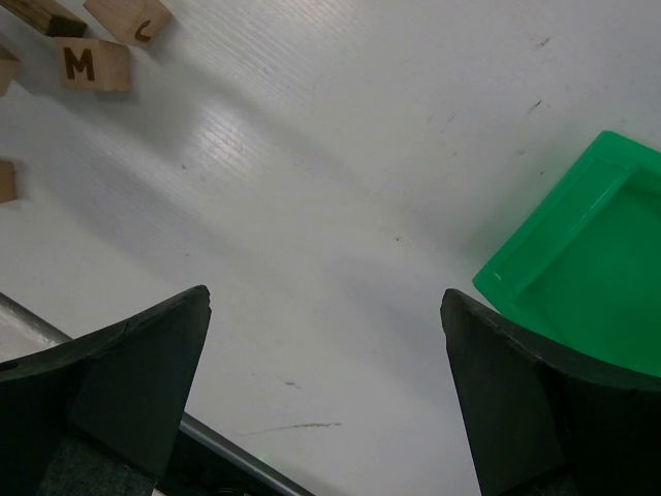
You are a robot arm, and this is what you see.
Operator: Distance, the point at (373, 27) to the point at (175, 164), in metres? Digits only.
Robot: 0.166
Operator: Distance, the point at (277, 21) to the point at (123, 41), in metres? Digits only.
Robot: 0.094
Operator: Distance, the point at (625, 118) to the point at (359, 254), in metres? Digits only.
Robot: 0.192
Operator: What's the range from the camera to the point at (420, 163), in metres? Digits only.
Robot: 0.275
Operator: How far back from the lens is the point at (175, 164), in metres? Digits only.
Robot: 0.293
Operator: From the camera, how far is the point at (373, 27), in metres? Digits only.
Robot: 0.251
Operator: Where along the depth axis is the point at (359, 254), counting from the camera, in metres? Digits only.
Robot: 0.301
